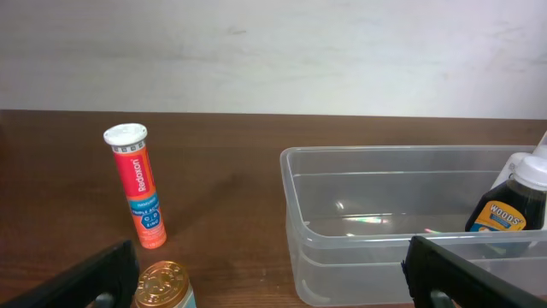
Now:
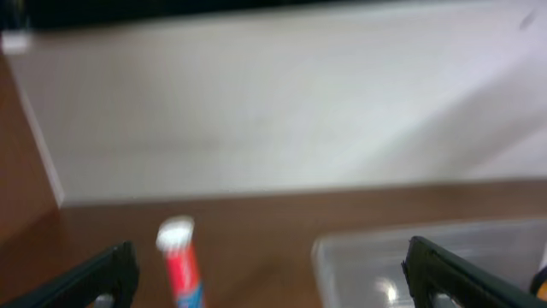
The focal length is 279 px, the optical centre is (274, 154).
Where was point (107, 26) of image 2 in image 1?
out of view
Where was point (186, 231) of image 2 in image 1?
[140, 132]
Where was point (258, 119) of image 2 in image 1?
[230, 31]
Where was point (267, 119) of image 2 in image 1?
[240, 32]
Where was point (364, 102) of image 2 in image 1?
[348, 23]
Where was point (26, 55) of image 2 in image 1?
out of view
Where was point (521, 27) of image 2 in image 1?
out of view
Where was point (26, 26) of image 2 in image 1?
out of view
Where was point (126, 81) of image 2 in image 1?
out of view
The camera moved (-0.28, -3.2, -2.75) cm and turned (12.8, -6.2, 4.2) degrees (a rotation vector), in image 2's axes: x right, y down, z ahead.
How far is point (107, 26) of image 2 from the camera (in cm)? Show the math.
Match in image 1: out of view, so can't triangulate
Estimated depth ≈ 56.7 cm
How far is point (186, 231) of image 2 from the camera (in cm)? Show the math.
Match in image 1: (140, 132)
Lens distortion: small
Corrected for the turn = (140, 132) rotated by (-12.8, 6.2, -4.2) degrees = (175, 203)
Disparity in y = 203 − 231 = -28 px
Pixels from centre = 203 − 154 = 49 px
Depth = (focal length × move down − pixels from centre × move ahead) / disparity = (279 × (-3.2) − 49 × (-2.75)) / (-28) = (-892.8 − (-134.75)) / (-28) = -758.05 / (-28) = 27.1 cm
